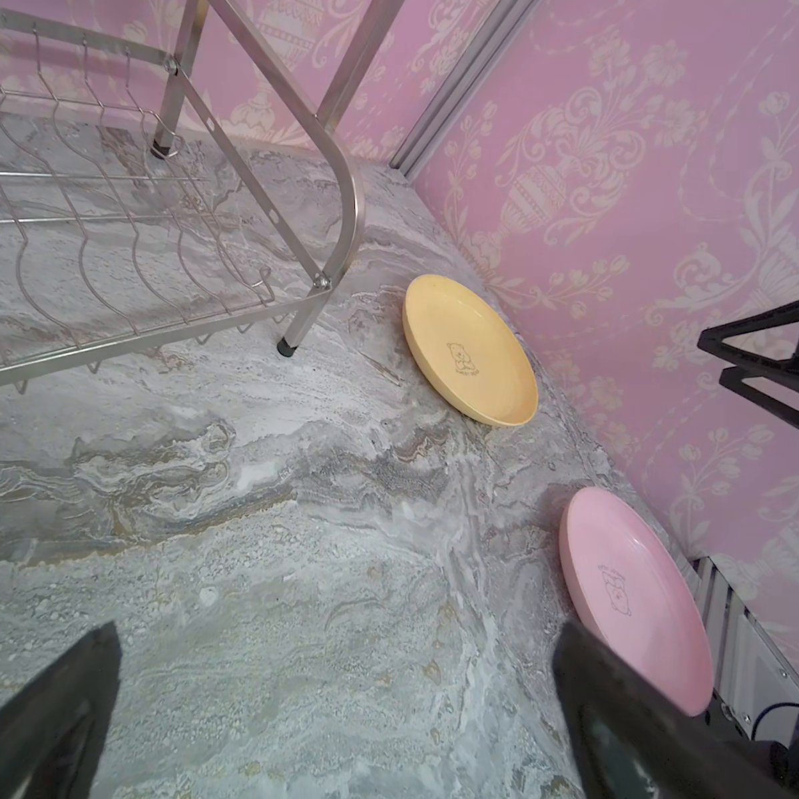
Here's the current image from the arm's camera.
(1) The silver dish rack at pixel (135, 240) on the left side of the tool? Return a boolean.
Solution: true
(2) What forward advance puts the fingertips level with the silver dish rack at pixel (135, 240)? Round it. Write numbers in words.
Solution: thirty-two centimetres
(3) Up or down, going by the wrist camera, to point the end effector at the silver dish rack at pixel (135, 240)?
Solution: up
